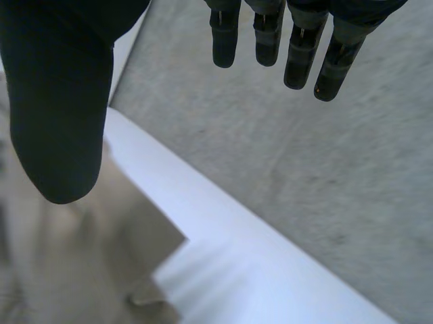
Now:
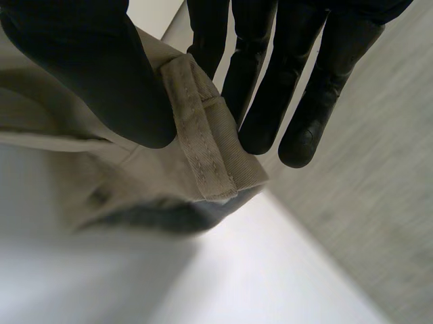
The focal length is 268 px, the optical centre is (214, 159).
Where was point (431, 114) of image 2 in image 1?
[414, 125]
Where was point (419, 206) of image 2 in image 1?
[428, 228]
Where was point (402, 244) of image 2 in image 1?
[421, 275]
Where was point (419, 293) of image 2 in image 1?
out of view
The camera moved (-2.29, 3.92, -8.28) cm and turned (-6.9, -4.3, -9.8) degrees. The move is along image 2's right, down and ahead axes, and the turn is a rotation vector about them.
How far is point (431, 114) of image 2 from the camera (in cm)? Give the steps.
In image 1: (414, 125)
Lens distortion: small
Corrected for the turn = (414, 125) rotated by (6.9, 4.3, 9.8) degrees = (457, 128)
Disparity in x = 457 - 431 = 26 px
Pixels from centre = 457 - 214 = 243 px
Depth = (focal length * move right - pixels from centre * move ahead) / disparity = (268 * (-2.29) - 243 * (-8.28)) / 26 = (-613.72 - (-2012.04)) / 26 = 1398.32 / 26 = 53.8 cm
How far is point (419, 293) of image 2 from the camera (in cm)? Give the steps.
In image 1: out of view, so can't triangulate
Depth by eye ~ 55.8 cm
